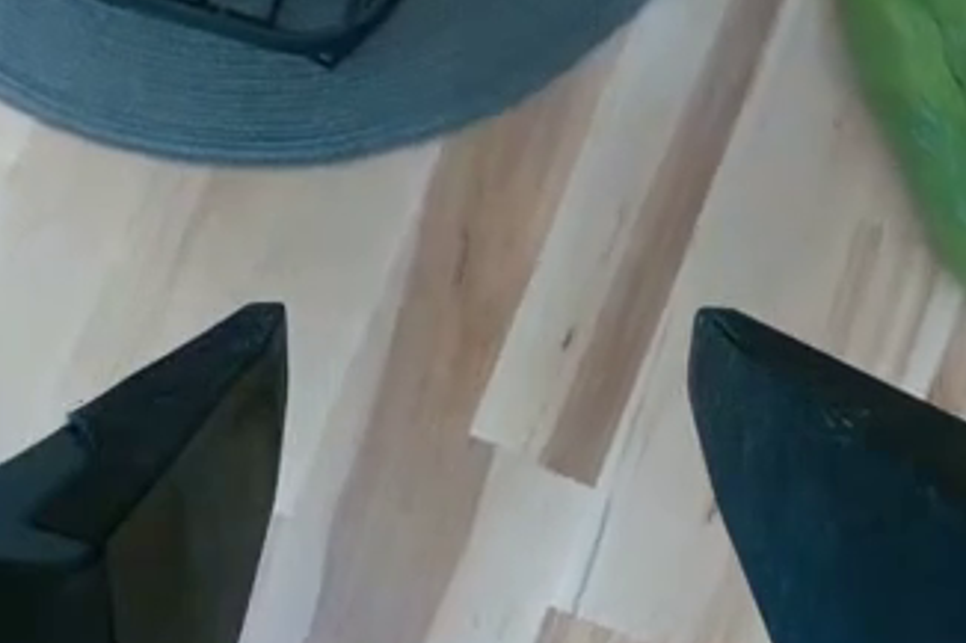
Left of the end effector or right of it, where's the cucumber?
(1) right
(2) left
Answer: 1
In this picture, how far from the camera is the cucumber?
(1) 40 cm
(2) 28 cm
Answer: 2
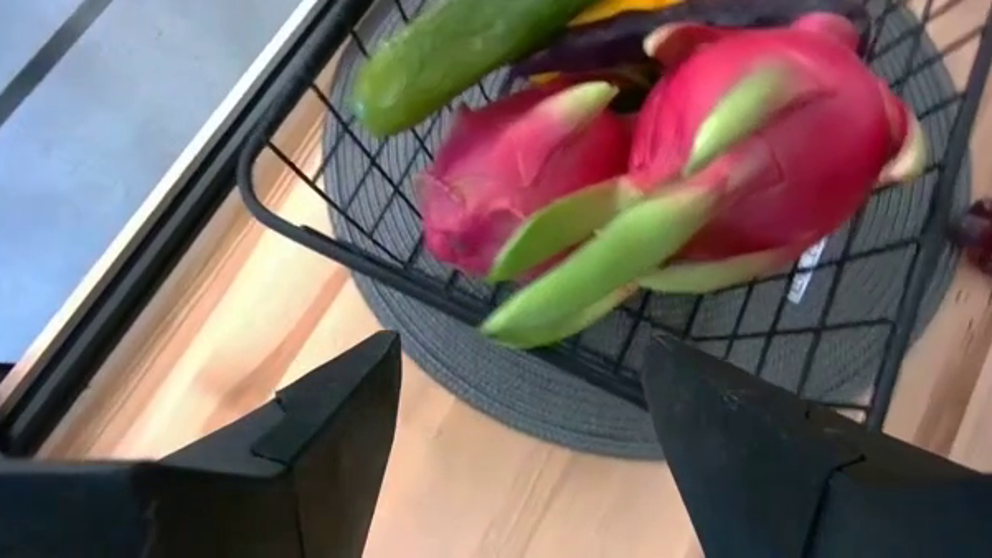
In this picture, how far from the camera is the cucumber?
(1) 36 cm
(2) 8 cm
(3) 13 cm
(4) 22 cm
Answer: 4
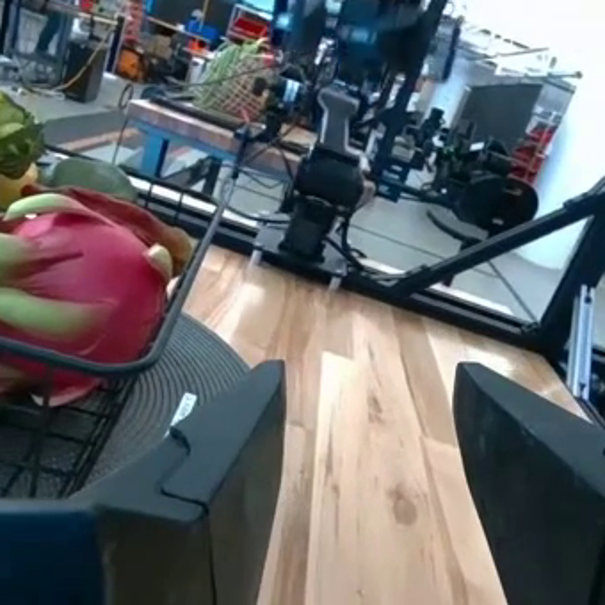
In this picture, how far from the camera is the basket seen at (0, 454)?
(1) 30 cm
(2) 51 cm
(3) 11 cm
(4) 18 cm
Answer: 1
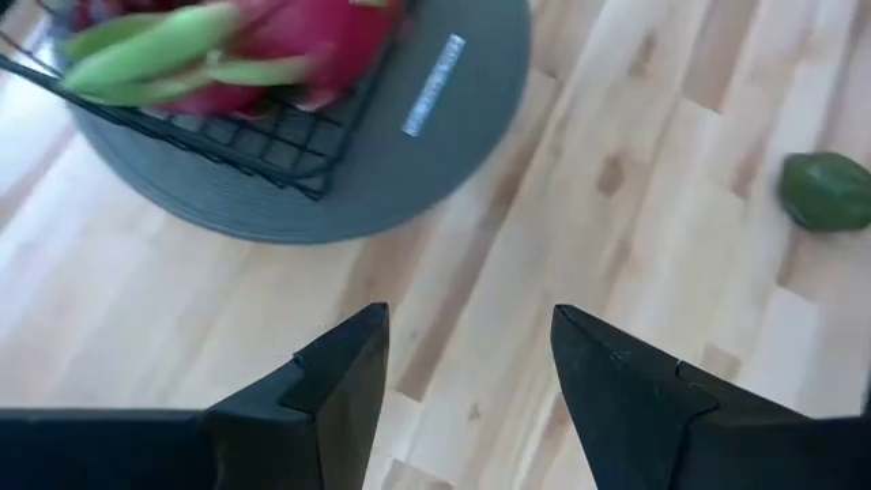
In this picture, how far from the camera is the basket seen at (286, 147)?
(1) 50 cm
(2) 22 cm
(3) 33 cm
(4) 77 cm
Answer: 3
